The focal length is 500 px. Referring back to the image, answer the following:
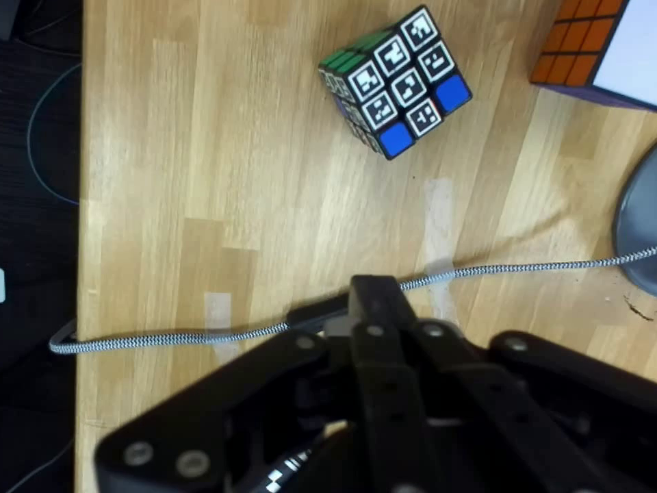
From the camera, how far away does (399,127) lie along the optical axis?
0.904 feet

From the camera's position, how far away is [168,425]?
0.089 meters

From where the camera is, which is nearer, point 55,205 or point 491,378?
point 491,378

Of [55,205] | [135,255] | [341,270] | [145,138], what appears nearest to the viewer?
[145,138]

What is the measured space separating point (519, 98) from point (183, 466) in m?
0.326

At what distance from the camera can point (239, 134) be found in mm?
314

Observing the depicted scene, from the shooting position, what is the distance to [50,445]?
1.128m

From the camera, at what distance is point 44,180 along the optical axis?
965mm

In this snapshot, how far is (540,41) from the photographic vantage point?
33.1 centimetres

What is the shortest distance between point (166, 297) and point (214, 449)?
0.272m

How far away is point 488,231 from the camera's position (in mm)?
369

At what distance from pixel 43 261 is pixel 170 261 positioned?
83.5cm

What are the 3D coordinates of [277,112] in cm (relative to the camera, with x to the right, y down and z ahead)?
(-3.2, -8.4, 31.4)

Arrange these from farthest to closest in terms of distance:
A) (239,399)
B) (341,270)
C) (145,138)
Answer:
(341,270) → (145,138) → (239,399)

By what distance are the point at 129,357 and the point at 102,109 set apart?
0.173 metres

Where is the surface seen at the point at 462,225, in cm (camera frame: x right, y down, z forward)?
(9.4, -1.5, 36.3)

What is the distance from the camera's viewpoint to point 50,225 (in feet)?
3.254

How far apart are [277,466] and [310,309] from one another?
0.237 metres

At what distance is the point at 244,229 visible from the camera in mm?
335

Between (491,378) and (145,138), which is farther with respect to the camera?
(145,138)

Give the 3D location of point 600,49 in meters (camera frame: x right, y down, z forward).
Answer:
(0.148, -0.108, 0.289)

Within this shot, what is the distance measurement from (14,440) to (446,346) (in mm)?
1311

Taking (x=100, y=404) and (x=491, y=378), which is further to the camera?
(x=100, y=404)
